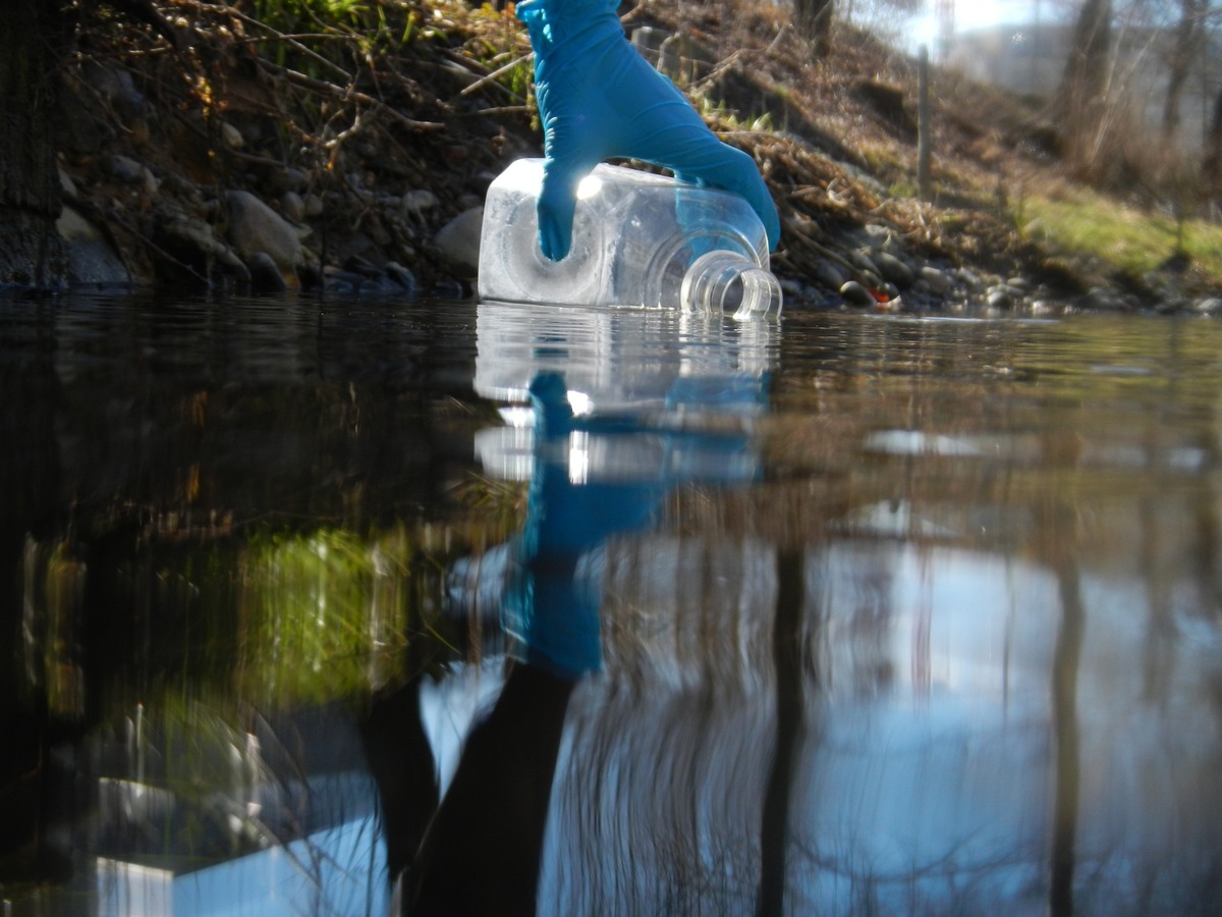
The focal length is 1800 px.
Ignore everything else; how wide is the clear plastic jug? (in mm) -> Approximately 84 mm
